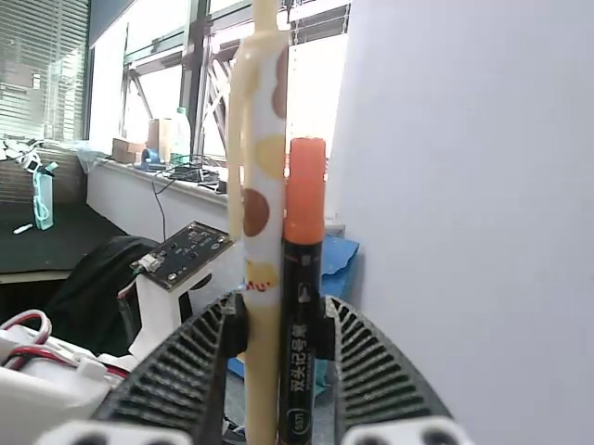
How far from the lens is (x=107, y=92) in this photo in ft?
7.657

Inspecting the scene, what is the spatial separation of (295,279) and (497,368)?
0.498 meters

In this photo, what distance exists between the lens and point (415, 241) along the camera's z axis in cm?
60.7

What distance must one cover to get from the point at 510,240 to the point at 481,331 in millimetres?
120

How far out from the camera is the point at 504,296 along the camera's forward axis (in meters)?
0.509

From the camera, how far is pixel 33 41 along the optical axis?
2.235m

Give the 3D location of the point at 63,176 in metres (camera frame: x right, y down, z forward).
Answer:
(-1.159, -0.216, 2.143)

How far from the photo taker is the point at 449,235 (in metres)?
0.565

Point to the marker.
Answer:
(303,279)

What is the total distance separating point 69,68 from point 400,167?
90.92 inches

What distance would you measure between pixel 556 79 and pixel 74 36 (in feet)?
8.267

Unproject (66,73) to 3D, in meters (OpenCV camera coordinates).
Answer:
(-1.237, -0.798, 2.315)

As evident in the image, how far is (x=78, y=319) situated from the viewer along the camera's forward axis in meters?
1.052

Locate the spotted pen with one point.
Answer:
(261, 213)

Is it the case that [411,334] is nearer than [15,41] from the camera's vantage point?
Yes

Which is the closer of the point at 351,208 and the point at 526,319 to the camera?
the point at 526,319

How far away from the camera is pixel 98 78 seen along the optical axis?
91.51 inches

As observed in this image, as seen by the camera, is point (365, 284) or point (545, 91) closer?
point (545, 91)

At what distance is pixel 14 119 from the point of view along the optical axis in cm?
222.9
